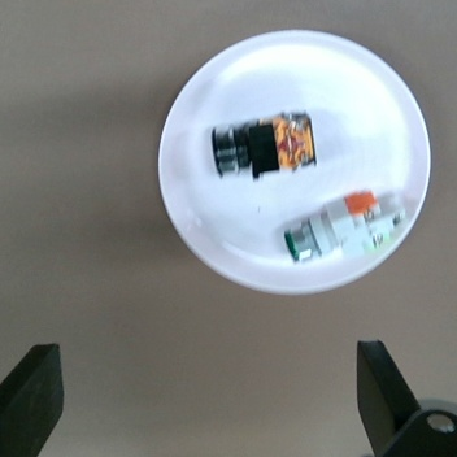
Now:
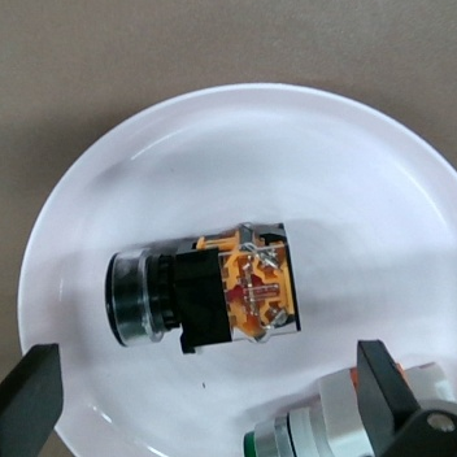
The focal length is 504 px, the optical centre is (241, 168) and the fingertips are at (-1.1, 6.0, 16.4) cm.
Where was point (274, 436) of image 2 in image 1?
[302, 230]
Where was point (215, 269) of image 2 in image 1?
[271, 131]
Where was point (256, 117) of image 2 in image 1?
[291, 51]
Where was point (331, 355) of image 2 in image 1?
[333, 186]
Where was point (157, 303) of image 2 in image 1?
[240, 151]
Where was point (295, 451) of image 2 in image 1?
[313, 234]
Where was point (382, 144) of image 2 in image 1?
[363, 67]
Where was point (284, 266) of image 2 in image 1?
[308, 131]
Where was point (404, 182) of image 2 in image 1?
[375, 89]
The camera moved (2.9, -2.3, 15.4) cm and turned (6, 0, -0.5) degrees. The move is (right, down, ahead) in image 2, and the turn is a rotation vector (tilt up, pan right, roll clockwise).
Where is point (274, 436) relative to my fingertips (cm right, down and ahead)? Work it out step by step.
Match in image 1: (302, 230)
Lens distortion: small
Corrected for the turn = (302, 230) rotated by (-6, 0, 0.5) degrees = (302, 285)
Parallax in y = 285 - 436 = -151 px
Pixels from centre = 285 - 168 = 117 px
Depth = (focal length * move down - pixels from centre * move ahead) / parallax = (504 * (-2.3) - 117 * 15.4) / (-151) = (-1159.2 - 1801.8) / (-151) = -2961 / (-151) = 19.6 cm
Right of the camera = (x - centre x) * depth / focal length = (274 - 241) * 19.6 / 504 = 1.3 cm
Down from the camera = (y - centre y) * depth / focal length = (436 - 168) * 19.6 / 504 = 10.4 cm
From the fingertips = (right, down, depth) - fingertips = (1.3, 10.4, 19.6) - (-1.1, 6.0, 16.4) = (2.4, 4.4, 3.2) cm
If I closed now, would that point be between the fingertips? no
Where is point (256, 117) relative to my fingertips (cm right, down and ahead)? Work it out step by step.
Match in image 1: (291, 51)
Lens distortion: small
Corrected for the turn = (291, 51) rotated by (-6, 0, 0.5) degrees = (291, 106)
Parallax in x = 291 - 256 = 35 px
Pixels from centre = 291 - 241 = 50 px
Depth = (focal length * move right - pixels from centre * move ahead) / parallax = (504 * 2.9 - 50 * 15.4) / 35 = (1461.6 - 770) / 35 = 691.6 / 35 = 19.8 cm
Right of the camera = (x - centre x) * depth / focal length = (256 - 241) * 19.8 / 504 = 0.6 cm
Down from the camera = (y - centre y) * depth / focal length = (117 - 168) * 19.8 / 504 = -2.0 cm
From the fingertips = (right, down, depth) - fingertips = (0.6, -2.0, 19.8) - (-1.1, 6.0, 16.4) = (1.7, -8.0, 3.4) cm
If I closed now, would that point be between the fingertips? no
